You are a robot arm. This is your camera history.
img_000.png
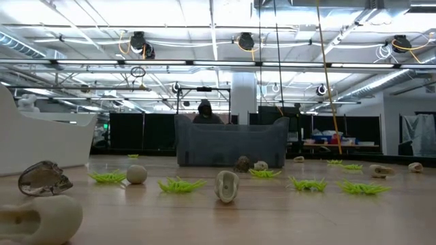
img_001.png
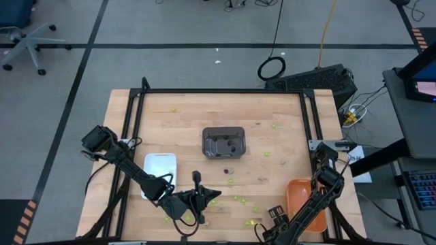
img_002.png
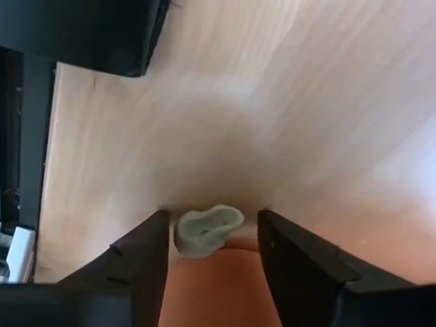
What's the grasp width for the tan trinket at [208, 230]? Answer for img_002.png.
24 millimetres.
